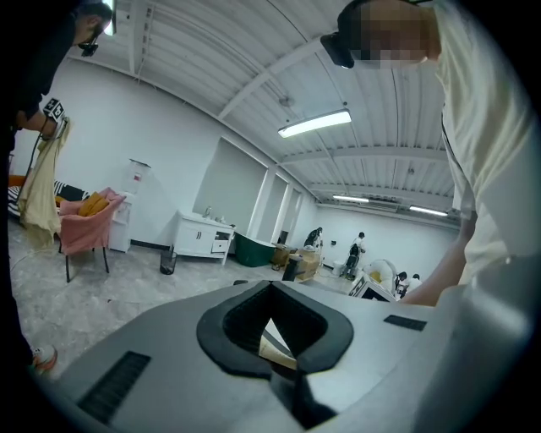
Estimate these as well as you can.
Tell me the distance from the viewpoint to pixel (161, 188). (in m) approximately 1.867 meters
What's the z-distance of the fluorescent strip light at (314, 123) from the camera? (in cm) approximately 157.8 centimeters
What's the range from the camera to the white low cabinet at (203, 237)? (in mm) approximately 2092 millimeters
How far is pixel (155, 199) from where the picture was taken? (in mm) approximately 1821 millimeters
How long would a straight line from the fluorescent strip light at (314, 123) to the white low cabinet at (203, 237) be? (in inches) approximately 101.8 inches
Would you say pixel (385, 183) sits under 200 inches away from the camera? yes
